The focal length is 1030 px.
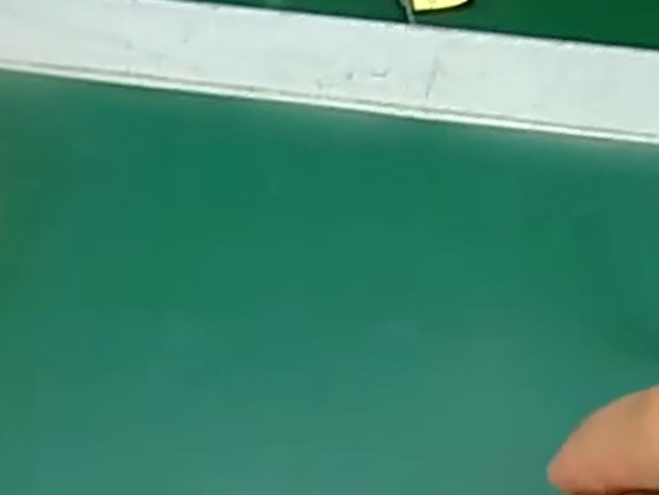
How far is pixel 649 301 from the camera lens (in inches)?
15.28

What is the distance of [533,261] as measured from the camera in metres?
0.41

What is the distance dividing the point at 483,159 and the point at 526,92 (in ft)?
0.11

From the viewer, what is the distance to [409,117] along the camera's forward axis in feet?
1.37

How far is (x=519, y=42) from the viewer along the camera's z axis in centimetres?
43.9

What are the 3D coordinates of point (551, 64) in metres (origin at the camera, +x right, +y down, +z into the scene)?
(0.093, -0.077, 0.428)

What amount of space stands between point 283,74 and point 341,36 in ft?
0.11

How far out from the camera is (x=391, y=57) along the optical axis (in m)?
0.43

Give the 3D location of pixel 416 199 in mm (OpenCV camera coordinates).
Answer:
(36, -20, 420)

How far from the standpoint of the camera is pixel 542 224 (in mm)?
406

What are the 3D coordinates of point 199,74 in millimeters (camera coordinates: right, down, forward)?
(-54, -72, 427)

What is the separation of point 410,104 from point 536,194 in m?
0.06

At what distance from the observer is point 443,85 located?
1.387 ft

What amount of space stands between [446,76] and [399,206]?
0.06 m

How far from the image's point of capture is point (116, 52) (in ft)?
1.43

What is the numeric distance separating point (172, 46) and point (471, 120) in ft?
0.43

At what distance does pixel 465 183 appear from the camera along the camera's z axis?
0.42 m

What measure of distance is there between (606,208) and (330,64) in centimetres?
12.8
